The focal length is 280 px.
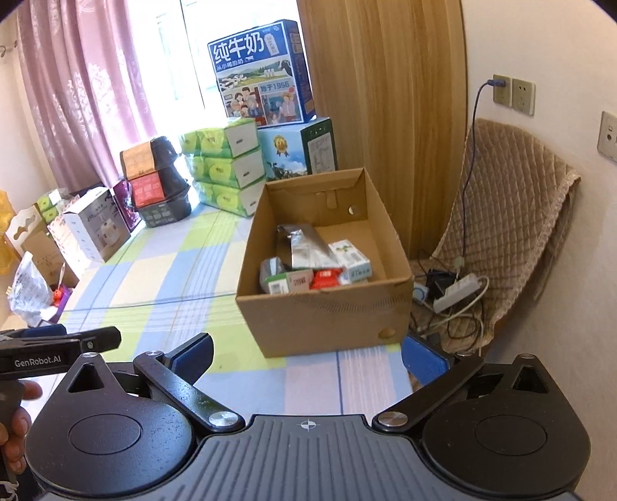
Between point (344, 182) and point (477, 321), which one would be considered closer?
point (344, 182)

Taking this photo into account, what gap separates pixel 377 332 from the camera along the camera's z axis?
0.376 m

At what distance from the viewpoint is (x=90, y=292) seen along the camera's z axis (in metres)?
0.621

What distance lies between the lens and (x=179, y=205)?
0.786 meters

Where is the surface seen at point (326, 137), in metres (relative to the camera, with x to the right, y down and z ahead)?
(0.048, -0.334, 0.694)

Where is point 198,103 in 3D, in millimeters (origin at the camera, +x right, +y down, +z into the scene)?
(-698, -1049, 1542)

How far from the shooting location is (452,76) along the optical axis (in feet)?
2.210

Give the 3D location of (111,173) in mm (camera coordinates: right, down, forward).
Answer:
(-1280, -611, 1496)

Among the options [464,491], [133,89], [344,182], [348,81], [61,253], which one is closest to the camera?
[464,491]

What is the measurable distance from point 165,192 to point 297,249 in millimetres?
488

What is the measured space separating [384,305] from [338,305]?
0.056 metres

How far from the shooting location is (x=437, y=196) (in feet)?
3.139

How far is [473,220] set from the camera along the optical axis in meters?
0.771

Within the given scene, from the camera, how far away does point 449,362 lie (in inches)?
3.32

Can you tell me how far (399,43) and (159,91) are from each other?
4.646 ft

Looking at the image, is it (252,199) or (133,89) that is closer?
(252,199)

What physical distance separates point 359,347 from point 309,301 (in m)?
0.123

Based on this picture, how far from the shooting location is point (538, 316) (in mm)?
604

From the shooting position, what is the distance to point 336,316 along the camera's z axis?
0.352 meters

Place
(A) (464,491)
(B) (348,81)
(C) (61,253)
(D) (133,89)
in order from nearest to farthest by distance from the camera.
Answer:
(A) (464,491), (B) (348,81), (C) (61,253), (D) (133,89)

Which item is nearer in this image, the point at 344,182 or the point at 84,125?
the point at 344,182

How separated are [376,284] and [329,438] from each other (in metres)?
0.279

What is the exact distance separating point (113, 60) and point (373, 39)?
1511 mm
